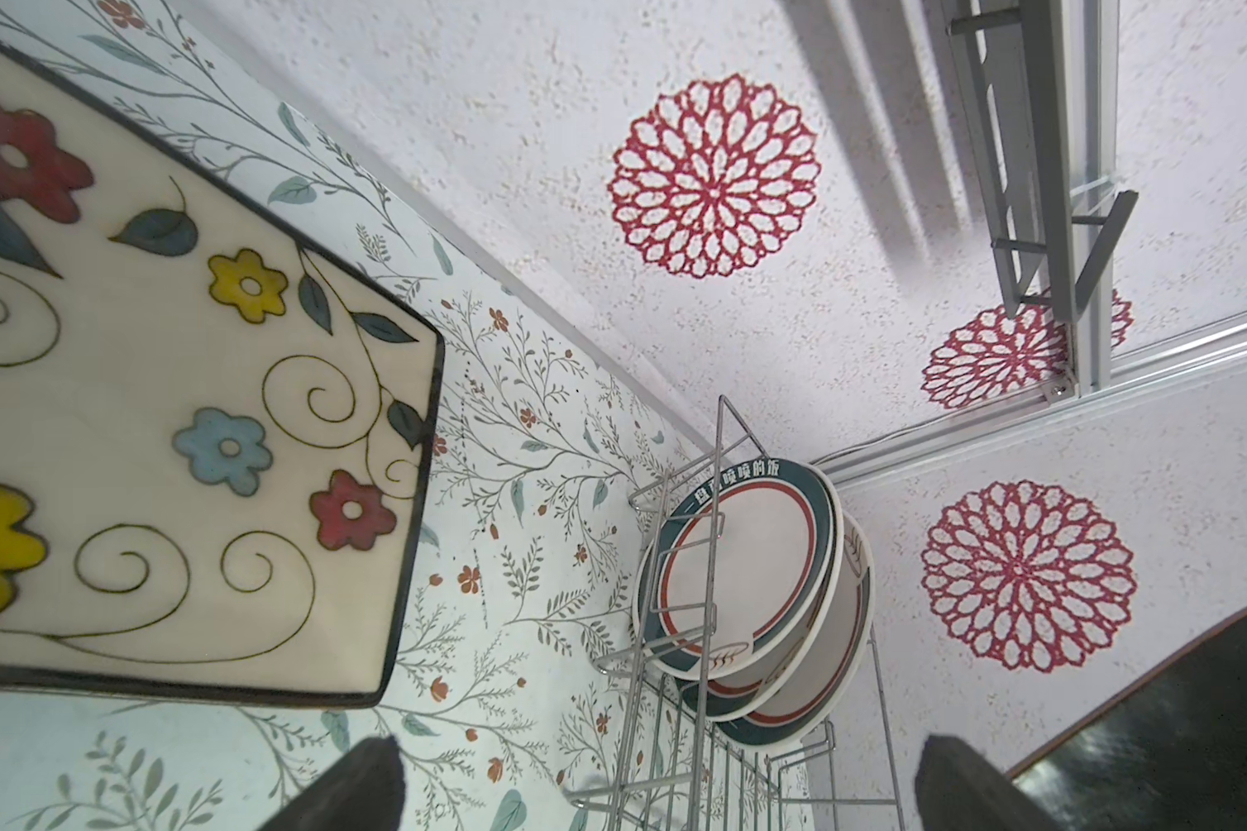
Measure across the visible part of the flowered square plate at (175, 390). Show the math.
Actual size ≈ 21.9 cm
Edge pixels: (147, 693), (182, 159)
Apparent size = sqrt((182 - 147)^2 + (693 - 159)^2) = 535 px
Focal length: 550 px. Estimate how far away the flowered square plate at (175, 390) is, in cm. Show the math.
Depth = focal length * actual size / apparent size = 550 * 21.9 / 535 = 22.5 cm
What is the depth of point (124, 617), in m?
0.20
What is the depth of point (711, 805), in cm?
46.2
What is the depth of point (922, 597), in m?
0.70
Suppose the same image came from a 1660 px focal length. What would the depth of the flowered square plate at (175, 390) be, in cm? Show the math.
Depth = focal length * actual size / apparent size = 1660 * 21.9 / 535 = 68.0 cm
